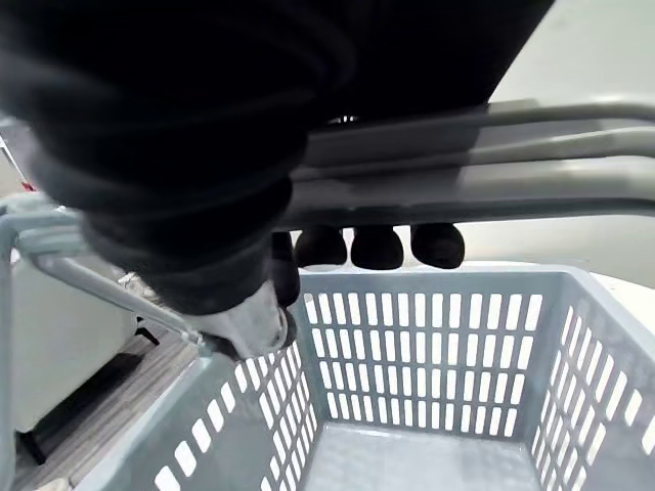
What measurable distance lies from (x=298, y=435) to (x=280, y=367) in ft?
0.24

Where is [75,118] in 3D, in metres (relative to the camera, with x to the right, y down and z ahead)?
(-0.035, -0.020, 0.044)

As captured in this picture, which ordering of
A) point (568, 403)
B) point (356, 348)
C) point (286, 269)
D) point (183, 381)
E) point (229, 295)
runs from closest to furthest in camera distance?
1. point (229, 295)
2. point (286, 269)
3. point (183, 381)
4. point (568, 403)
5. point (356, 348)

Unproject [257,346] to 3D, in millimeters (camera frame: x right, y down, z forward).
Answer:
(-21, 30, 103)

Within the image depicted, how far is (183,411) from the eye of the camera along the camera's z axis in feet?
0.50

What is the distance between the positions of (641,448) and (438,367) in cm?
16.2

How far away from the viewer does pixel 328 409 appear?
0.34 m

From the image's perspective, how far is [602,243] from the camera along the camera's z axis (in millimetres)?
510

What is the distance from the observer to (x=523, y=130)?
0.07m

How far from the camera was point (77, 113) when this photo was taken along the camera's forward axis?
44 millimetres

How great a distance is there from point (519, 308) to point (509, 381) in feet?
0.25

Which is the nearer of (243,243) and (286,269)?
(243,243)

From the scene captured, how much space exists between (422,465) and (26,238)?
0.33 metres

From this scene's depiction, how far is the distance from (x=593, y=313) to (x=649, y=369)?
6.5 cm

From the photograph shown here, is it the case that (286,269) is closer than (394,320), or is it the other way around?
(286,269)

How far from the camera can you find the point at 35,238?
128mm

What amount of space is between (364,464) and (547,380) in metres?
0.17

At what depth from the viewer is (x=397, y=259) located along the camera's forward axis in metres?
0.11

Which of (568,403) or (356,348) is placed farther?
(356,348)

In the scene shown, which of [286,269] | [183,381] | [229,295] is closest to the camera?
[229,295]

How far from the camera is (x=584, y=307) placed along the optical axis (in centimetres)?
19.7

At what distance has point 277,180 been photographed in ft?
0.21

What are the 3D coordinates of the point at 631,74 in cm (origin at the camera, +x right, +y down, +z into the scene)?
(42.8, -25.2, 41.1)
